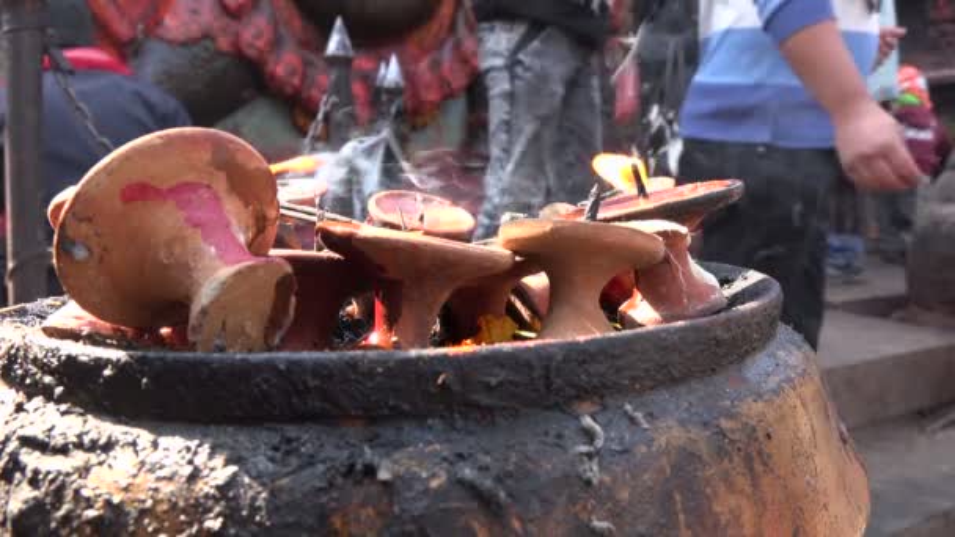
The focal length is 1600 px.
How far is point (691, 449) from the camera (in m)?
1.163
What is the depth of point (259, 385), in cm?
110.7
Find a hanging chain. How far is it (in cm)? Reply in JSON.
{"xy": [71, 93], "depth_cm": 192.6}
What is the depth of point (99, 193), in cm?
116.6
